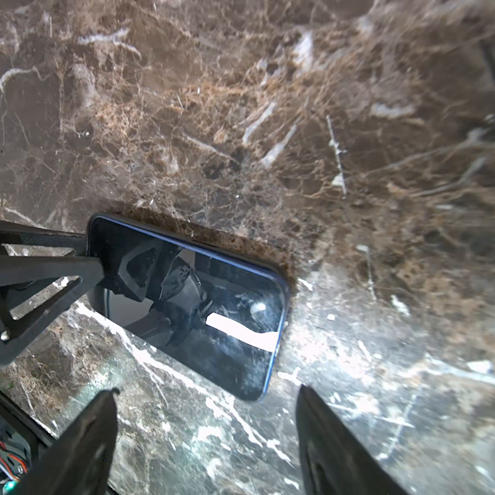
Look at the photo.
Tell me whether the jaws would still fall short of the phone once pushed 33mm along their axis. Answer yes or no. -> yes
